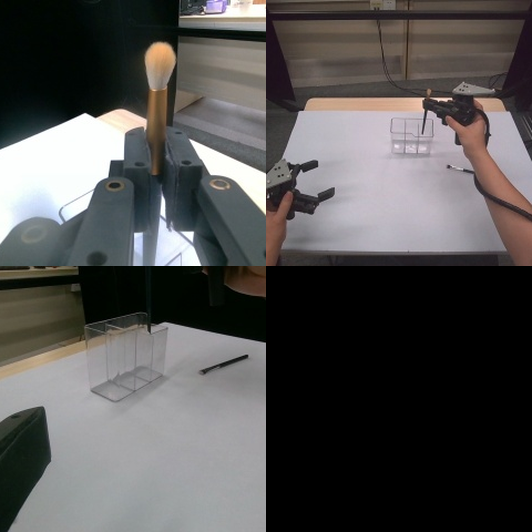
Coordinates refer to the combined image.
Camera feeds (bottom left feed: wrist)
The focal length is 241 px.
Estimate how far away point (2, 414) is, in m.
0.314
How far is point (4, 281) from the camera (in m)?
1.004
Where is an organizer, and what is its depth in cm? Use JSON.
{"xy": [126, 358], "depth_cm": 32.9}
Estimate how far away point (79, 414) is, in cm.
32.1
